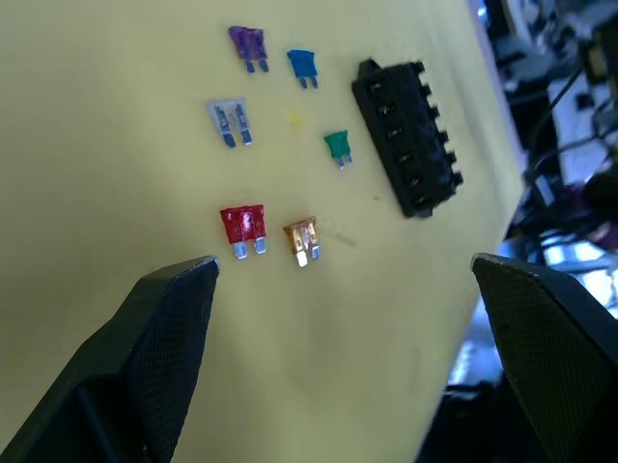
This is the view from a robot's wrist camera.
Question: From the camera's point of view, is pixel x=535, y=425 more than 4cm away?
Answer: yes

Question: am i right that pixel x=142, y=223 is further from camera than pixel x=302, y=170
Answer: no

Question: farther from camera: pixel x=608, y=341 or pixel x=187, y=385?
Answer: pixel x=187, y=385

